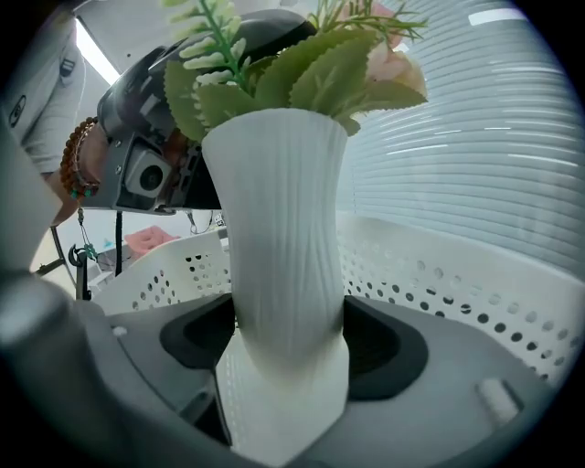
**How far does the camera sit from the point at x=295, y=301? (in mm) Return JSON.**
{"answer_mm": 60}

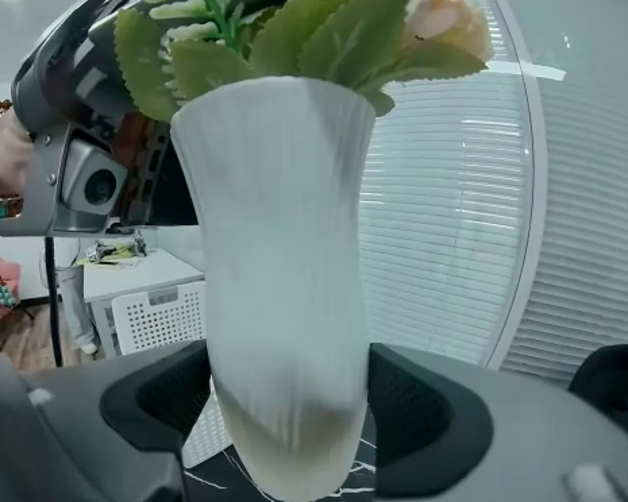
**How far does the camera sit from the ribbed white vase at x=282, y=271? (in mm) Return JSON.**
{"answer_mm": 59}

